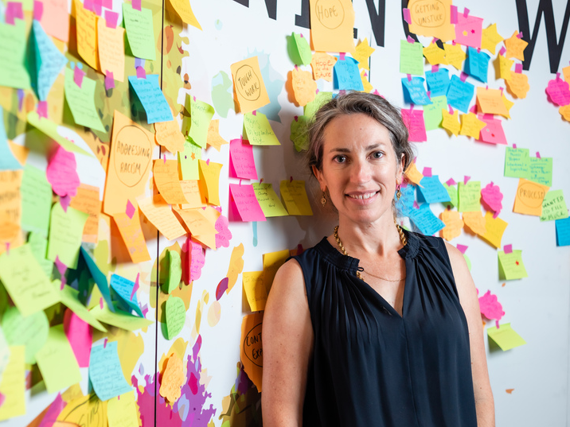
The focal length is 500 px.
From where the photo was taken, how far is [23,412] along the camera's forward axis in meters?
0.70

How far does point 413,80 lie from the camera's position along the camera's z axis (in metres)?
1.54

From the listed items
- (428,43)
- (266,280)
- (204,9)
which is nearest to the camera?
(204,9)

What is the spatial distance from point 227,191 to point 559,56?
127 centimetres

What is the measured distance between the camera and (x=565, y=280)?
176cm

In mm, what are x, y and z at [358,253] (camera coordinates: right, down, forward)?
(188, 103, 1314)

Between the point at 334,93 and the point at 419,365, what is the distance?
75 cm

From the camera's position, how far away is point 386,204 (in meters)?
1.30

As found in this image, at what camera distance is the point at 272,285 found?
1250 millimetres

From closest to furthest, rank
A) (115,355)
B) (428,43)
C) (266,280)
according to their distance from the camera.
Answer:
(115,355) → (266,280) → (428,43)

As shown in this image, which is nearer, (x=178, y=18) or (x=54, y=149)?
(x=54, y=149)

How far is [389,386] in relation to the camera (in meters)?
1.18

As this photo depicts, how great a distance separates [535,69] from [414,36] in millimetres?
469

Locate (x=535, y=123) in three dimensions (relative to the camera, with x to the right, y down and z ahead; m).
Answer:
(0.81, -0.29, 1.73)

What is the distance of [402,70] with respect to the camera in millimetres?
1530

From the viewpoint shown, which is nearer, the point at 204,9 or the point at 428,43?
the point at 204,9

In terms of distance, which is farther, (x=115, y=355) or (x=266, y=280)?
(x=266, y=280)

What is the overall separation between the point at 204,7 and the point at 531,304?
4.52 feet

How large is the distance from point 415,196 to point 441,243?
19cm

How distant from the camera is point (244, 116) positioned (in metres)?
1.22

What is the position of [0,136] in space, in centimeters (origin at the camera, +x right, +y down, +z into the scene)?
(-39, -10, 66)

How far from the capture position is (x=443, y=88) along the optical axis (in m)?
1.59

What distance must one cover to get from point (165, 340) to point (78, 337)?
231 mm
